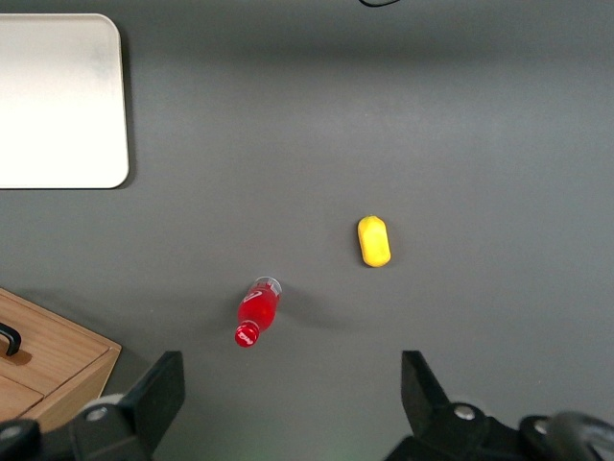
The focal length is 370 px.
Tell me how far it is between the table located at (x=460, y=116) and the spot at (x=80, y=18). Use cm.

61.7 cm

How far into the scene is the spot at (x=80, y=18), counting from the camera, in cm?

56.9 cm

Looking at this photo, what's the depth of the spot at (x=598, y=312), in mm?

632 mm

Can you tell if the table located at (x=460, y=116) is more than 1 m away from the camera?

nope

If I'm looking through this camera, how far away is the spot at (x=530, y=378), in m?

0.649 m

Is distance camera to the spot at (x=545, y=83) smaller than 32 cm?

nope

